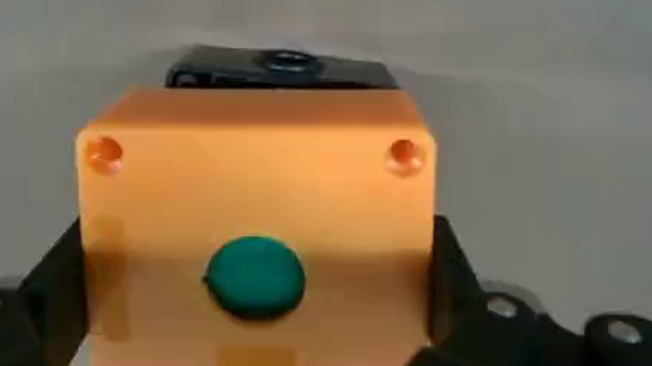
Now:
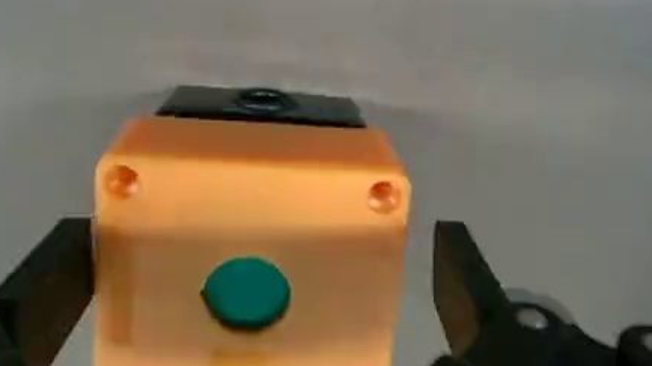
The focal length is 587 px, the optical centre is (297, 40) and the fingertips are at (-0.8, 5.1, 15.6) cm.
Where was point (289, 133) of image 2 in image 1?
[303, 97]
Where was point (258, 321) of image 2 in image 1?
[269, 310]
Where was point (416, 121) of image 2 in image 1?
[453, 88]
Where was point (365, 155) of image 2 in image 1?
[385, 116]
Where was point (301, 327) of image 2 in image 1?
[319, 315]
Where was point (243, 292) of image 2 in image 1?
[251, 276]
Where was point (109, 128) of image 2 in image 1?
[109, 96]
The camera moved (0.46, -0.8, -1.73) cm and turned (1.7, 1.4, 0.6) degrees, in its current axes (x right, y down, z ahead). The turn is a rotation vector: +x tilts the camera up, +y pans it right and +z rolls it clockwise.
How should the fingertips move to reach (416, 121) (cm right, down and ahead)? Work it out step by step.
Same point in image 1: (453, 88)
Lens distortion: small
Without the rotation = (453, 88) rotated by (-1.7, -1.4, -0.6) degrees = (439, 104)
Parallax in x = 439 - 416 = 23 px
Pixels from centre = 439 - 297 = 142 px
Depth = (focal length * move right - pixels from centre * move ahead) / parallax = (587 * 0.46 - 142 * (-1.73)) / 23 = (270.02 - (-245.66)) / 23 = 515.68 / 23 = 22.4 cm
Right of the camera = (x - centre x) * depth / focal length = (416 - 297) * 22.4 / 587 = 4.5 cm
Down from the camera = (y - centre y) * depth / focal length = (121 - 40) * 22.4 / 587 = 3.1 cm
Offset = (right, down, depth) - fingertips = (4.5, 3.1, 22.4) - (-0.8, 5.1, 15.6) = (5.3, -2.0, 6.8) cm
Would closing now pinch that exact spot? no
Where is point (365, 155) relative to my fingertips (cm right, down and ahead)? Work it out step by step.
Same point in image 1: (385, 116)
Lens distortion: small
Without the rotation = (385, 116) rotated by (-1.7, -1.4, -0.6) degrees = (372, 133)
Parallax in y = 133 - 155 = -22 px
Pixels from centre = 133 - 40 = 93 px
Depth = (focal length * move down - pixels from centre * move ahead) / parallax = (587 * (-0.8) - 93 * (-1.73)) / (-22) = (-469.6 - (-160.89)) / (-22) = -308.71 / (-22) = 14.0 cm
Right of the camera = (x - centre x) * depth / focal length = (365 - 297) * 14.0 / 587 = 1.6 cm
Down from the camera = (y - centre y) * depth / focal length = (155 - 40) * 14.0 / 587 = 2.7 cm
Offset = (right, down, depth) - fingertips = (1.6, 2.7, 14.0) - (-0.8, 5.1, 15.6) = (2.4, -2.4, -1.6) cm
Would closing now pinch that exact spot? no
